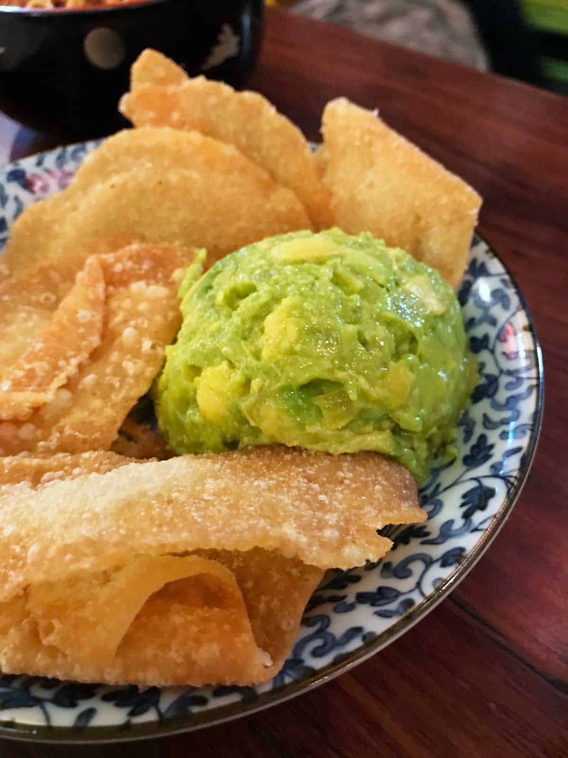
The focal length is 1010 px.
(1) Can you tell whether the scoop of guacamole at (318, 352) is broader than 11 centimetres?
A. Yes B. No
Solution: B
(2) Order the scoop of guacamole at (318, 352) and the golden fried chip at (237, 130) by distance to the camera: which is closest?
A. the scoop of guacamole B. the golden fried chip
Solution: A
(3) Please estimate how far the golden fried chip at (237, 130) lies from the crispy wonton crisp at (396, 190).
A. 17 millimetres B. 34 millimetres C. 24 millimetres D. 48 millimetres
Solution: D
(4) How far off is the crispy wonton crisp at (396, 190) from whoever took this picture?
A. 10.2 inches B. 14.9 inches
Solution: A
